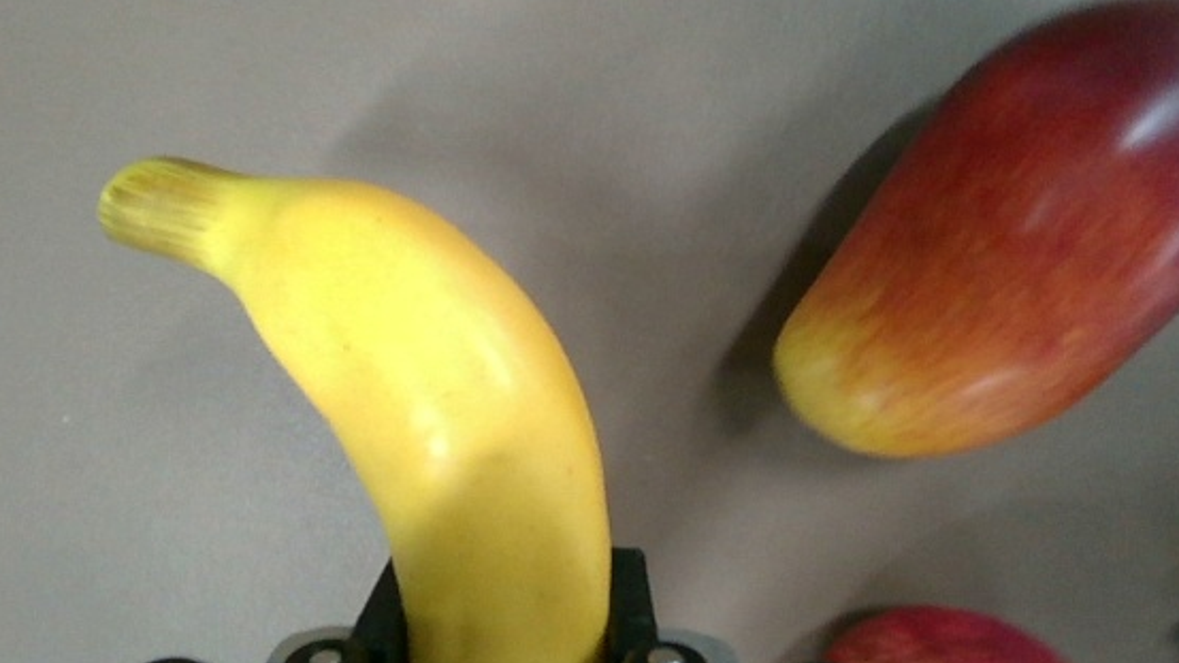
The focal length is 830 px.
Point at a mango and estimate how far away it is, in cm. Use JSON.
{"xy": [1032, 303], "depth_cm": 16.0}
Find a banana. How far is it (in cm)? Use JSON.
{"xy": [440, 406], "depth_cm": 12.2}
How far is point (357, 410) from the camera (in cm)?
12.6
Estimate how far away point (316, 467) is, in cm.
23.8
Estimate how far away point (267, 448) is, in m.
0.238
